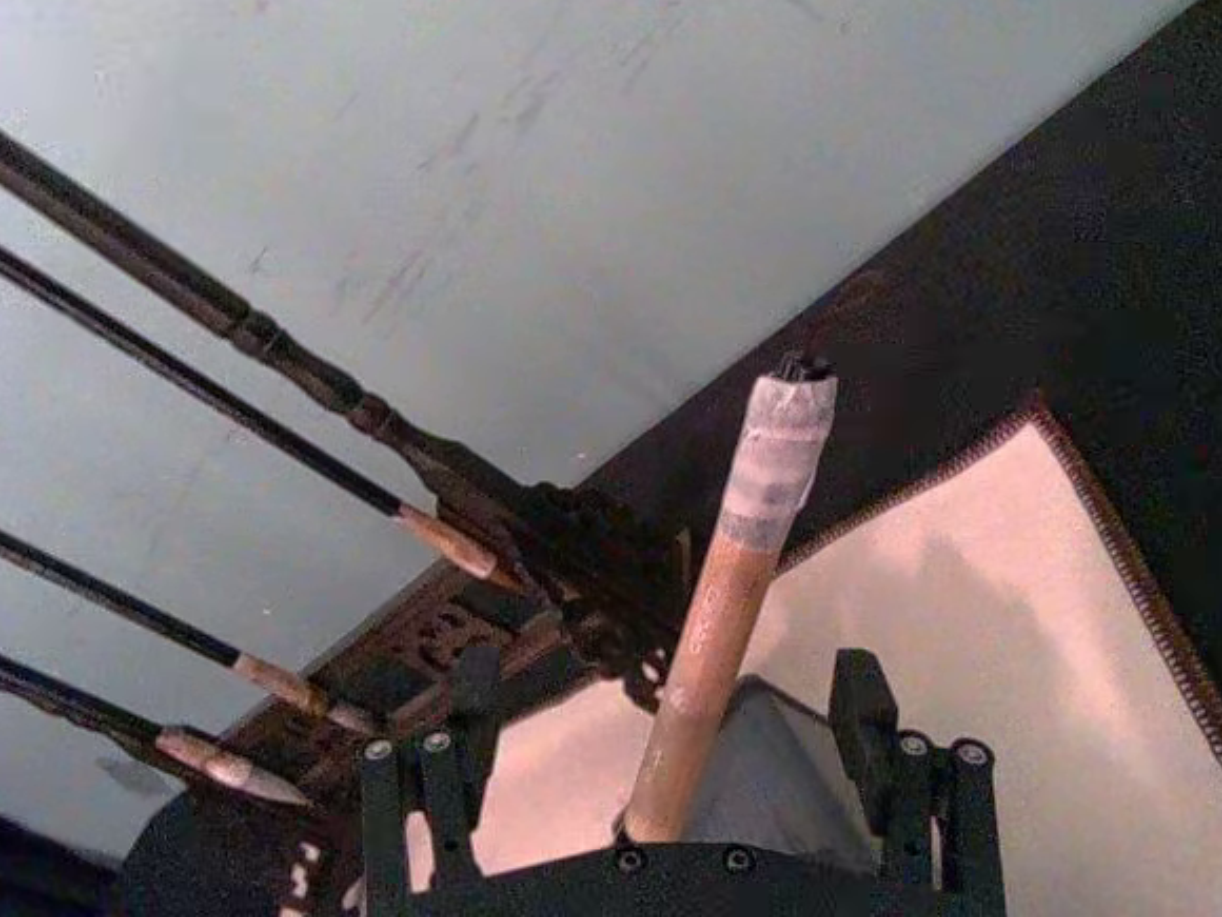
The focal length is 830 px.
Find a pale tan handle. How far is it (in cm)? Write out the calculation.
Position in the image: (704, 646)
Edges: (693, 590), (759, 611)
Span in pixels = √((759 − 693)² + (611 − 590)²) = 69 px
Real span ≈ 1.3 cm
Depth = focal length × real span ÷ span in pixels = 830 × 1.3 ÷ 69 = 15.6 cm
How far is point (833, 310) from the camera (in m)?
0.40
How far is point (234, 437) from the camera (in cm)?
50.2
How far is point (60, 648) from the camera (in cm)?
65.0
